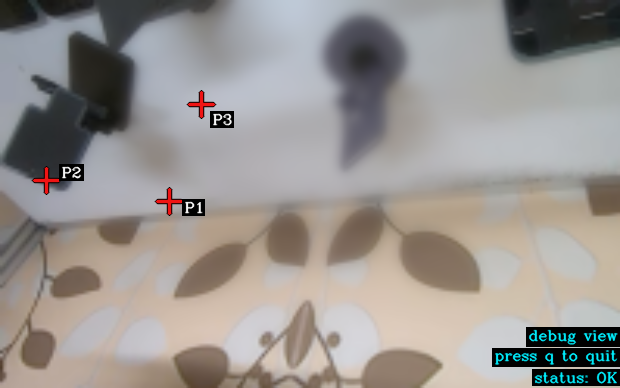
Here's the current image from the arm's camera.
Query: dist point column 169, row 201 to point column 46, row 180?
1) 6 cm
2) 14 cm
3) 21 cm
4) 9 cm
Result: 3
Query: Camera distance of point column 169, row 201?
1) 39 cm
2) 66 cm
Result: 2
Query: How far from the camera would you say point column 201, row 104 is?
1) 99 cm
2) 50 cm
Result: 2
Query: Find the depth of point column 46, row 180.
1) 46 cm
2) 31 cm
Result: 1
